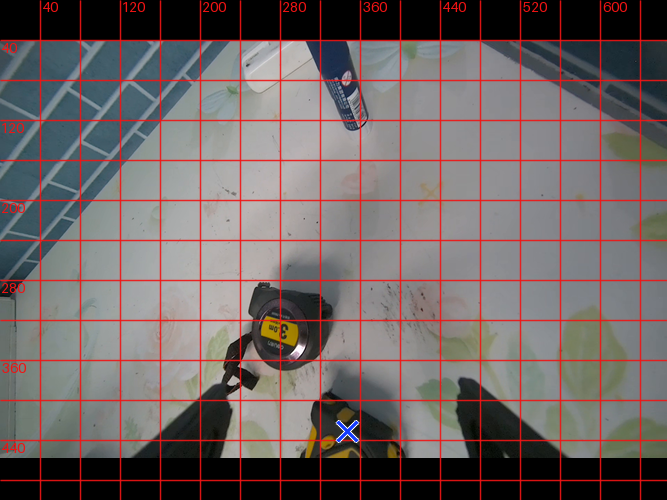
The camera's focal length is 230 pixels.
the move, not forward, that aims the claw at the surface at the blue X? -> 6 millimetres right; 76 millimetres down
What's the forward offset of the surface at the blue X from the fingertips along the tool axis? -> Approx. 28 millimetres
